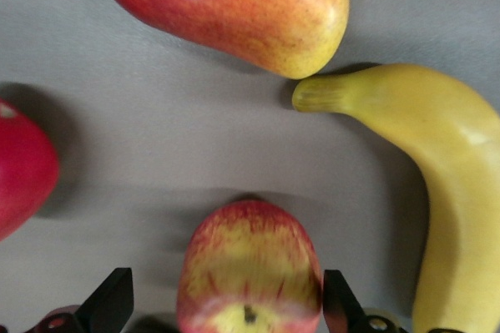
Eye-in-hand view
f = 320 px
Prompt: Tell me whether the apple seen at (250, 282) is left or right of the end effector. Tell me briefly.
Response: The apple seen at (250, 282)? right.

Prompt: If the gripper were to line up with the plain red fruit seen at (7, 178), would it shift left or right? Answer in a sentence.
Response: That's left.

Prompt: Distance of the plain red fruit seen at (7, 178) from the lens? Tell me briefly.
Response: Approximately 13.2 centimetres.

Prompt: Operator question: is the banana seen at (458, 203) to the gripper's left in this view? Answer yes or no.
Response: no

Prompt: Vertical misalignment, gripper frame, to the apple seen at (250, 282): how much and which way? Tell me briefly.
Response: About 1.7 centimetres up.

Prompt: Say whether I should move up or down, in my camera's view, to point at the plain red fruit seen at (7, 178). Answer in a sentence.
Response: Shift up.

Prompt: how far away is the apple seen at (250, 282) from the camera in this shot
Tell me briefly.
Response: 13.2 centimetres, roughly.

